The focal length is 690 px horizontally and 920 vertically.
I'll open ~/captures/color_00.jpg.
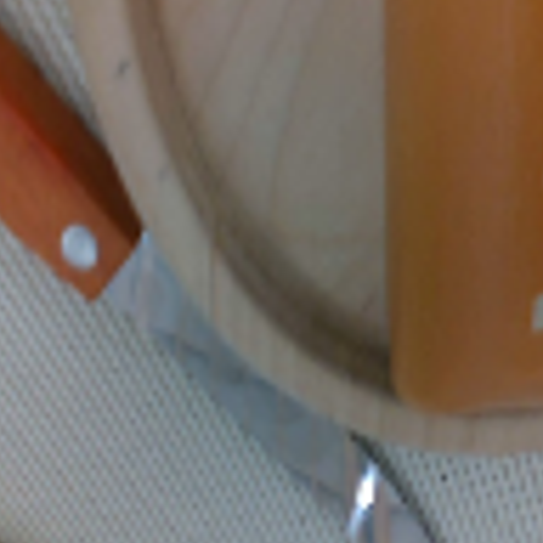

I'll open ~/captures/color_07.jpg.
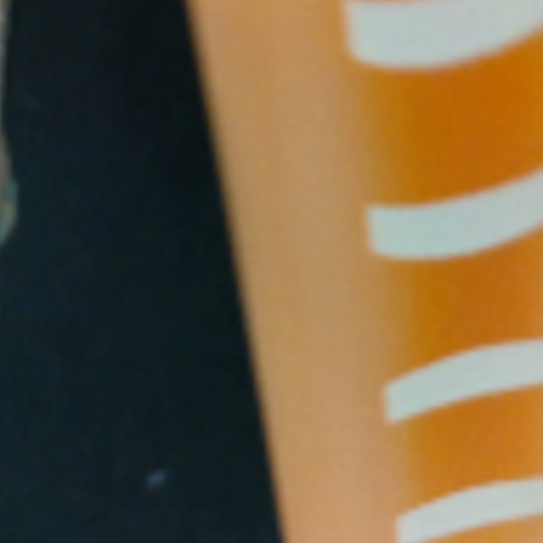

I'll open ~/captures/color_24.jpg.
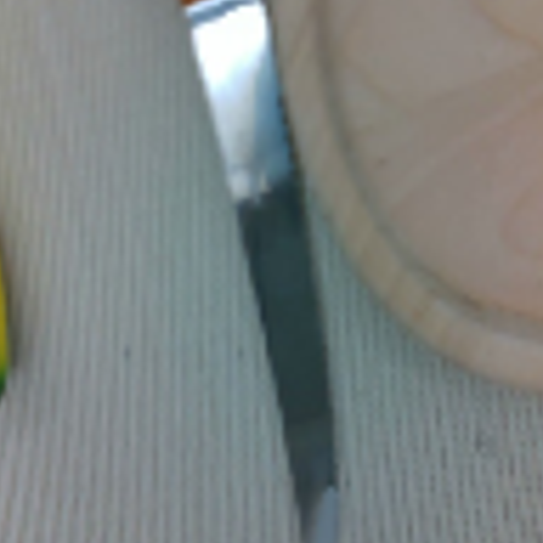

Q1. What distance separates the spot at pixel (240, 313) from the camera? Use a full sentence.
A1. The z-distance from the camera to the spot at pixel (240, 313) is 18.0 cm.

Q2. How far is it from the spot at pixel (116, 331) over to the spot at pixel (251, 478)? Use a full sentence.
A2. The 3D distance between the spot at pixel (116, 331) and the spot at pixel (251, 478) comes to 4.8 cm.

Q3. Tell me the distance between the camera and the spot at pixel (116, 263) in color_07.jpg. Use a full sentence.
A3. The estimated depth of the spot at pixel (116, 263) in color_07.jpg from the camera is 10.0 cm.

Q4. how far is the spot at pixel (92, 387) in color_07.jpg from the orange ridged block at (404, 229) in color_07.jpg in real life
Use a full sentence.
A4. The spot at pixel (92, 387) in color_07.jpg lies at a distance from the orange ridged block at (404, 229) in color_07.jpg of about 6.1 cm.

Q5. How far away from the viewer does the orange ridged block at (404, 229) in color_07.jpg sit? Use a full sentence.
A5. The depth of the orange ridged block at (404, 229) in color_07.jpg is 6.8 cm.

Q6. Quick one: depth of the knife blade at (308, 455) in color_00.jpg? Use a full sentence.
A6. Along the camera's viewing axis, the knife blade at (308, 455) in color_00.jpg is 12.7 cm out.

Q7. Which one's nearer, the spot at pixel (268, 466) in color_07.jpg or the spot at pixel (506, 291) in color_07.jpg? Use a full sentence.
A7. Between the spot at pixel (506, 291) in color_07.jpg and the spot at pixel (268, 466) in color_07.jpg, the nearer to the camera turns out to be the spot at pixel (506, 291) in color_07.jpg.

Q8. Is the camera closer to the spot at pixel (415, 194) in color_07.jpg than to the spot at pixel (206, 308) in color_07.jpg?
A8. Yes.

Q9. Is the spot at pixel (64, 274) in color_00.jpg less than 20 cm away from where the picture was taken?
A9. Yes.

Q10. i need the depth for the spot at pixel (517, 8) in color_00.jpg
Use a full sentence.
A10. From where the picture was taken, the spot at pixel (517, 8) in color_00.jpg is about 6.8 cm away.

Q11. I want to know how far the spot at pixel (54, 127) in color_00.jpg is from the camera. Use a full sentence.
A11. The depth of the spot at pixel (54, 127) in color_00.jpg is 10.0 cm.

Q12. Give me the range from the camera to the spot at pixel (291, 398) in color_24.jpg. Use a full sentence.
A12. From where the picture was taken, the spot at pixel (291, 398) in color_24.jpg is about 18.1 cm away.

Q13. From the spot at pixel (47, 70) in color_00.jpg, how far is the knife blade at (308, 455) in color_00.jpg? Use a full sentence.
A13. The straight-line distance between the spot at pixel (47, 70) in color_00.jpg and the knife blade at (308, 455) in color_00.jpg is 6.6 cm.

